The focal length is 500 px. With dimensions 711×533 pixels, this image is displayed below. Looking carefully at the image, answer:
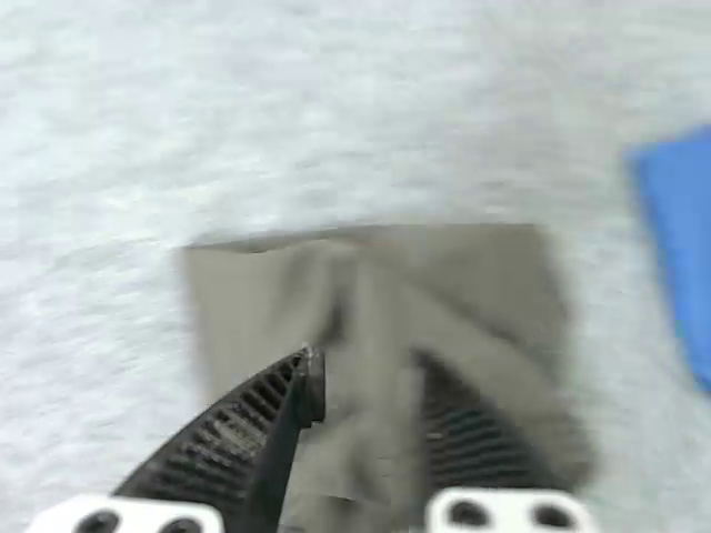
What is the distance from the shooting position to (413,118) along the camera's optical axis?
227mm

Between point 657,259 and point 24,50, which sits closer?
point 24,50

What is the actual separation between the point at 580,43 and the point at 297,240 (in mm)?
156

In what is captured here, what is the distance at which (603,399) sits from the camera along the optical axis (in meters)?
0.252

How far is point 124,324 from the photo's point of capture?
22.7cm

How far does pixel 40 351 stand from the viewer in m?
0.226

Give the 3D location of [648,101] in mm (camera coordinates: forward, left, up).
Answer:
(235, -141, 74)

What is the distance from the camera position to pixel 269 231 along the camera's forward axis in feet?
0.746

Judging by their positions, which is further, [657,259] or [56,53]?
[657,259]

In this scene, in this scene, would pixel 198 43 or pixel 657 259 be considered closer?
pixel 198 43

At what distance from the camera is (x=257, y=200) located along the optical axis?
226mm

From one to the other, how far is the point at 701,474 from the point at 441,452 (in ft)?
0.845

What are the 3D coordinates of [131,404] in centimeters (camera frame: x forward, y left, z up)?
(23.2, 9.7, -6.6)

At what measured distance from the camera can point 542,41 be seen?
22.8 centimetres

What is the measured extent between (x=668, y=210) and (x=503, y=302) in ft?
0.292

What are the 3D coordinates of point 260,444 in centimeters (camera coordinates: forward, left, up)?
(8.8, 1.5, -3.2)

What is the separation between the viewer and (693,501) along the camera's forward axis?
264 millimetres

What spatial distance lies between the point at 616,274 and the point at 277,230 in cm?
16.3

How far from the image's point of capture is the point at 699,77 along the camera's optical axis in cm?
23.6

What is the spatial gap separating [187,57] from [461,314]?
162 mm

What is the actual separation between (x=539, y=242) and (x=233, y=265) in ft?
0.463
